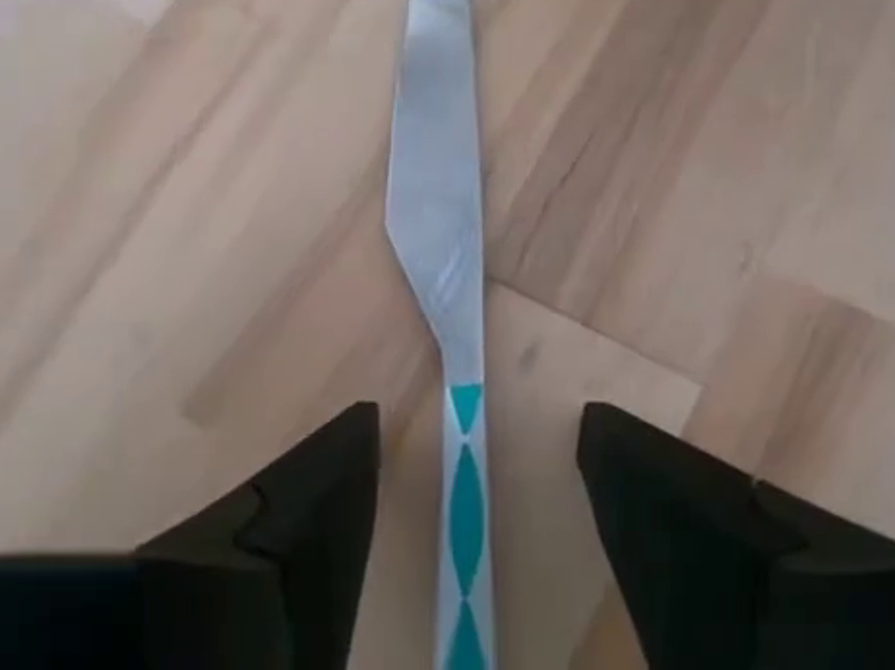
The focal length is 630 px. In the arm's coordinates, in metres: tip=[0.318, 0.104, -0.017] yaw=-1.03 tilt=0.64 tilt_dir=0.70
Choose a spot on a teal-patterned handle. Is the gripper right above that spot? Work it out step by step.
Teal-patterned handle: at (463, 525)
Spot straight below the gripper: (485, 436)
Gap right in the image ≈ -0.003 m
Gap up in the image ≈ -0.015 m
Image right, in the arm's axes = (cos(yaw), sin(yaw)) = (cos(-1.03), sin(-1.03)) = (0.515, -0.857)
Image up, in the arm's axes = (-sin(yaw), cos(yaw)) = (0.857, 0.515)
Move = gap right × image right + gap up × image up = -0.003 × (0.515, -0.857) + (-0.015) × (0.857, 0.515) = (-0.014, -0.005) m
New position = tip + move = (0.318, 0.104) + (-0.014, -0.005) = (0.304, 0.099) m
Length of the move = √((-0.014)² + (-0.005)²) = 0.015 m
Lined up (within 0.02 m)? 0.015 < 0.02, so yes
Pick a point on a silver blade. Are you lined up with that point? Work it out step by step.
Silver blade: at (436, 186)
Spot straight below the gripper: (485, 436)
Gap right in the image ≈ -0.007 m
Gap up in the image ≈ 0.043 m
Image right, in the arm's axes = (cos(yaw), sin(yaw)) = (cos(-1.03), sin(-1.03)) = (0.515, -0.857)
Image up, in the arm's axes = (-sin(yaw), cos(yaw)) = (0.857, 0.515)
Move = gap right × image right + gap up × image up = -0.007 × (0.515, -0.857) + 0.043 × (0.857, 0.515) = (0.033, 0.028) m
New position = tip + move = (0.318, 0.104) + (0.033, 0.028) = (0.351, 0.132) m
Length of the move = √(0.033² + 0.028²) = 0.043 m
Lined up (within 0.02 m)? 0.043 ≥ 0.02, so no
